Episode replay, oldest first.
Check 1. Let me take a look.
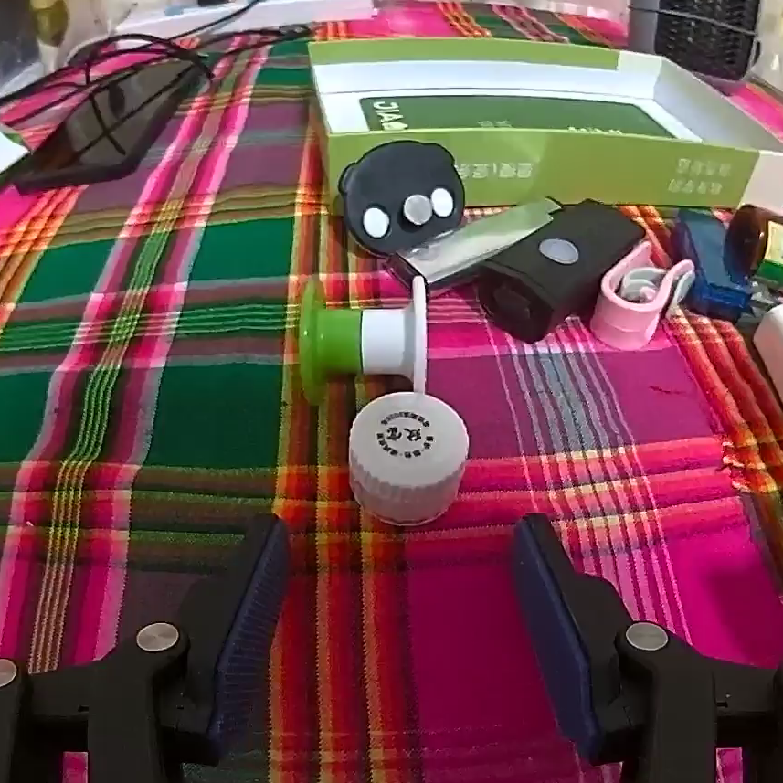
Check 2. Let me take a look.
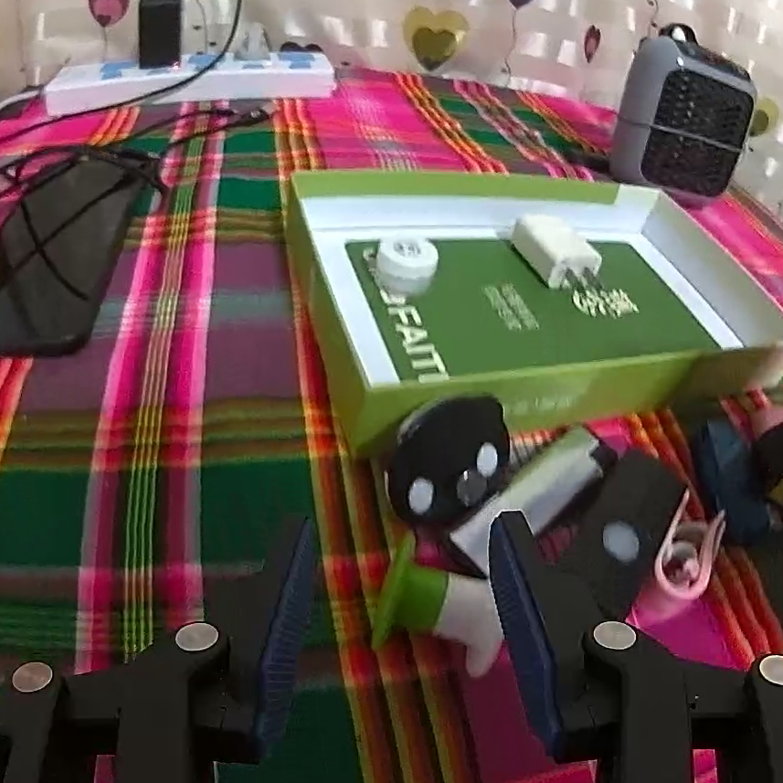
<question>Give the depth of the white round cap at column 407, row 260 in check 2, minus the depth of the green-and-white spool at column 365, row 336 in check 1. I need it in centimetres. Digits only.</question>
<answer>10.2</answer>
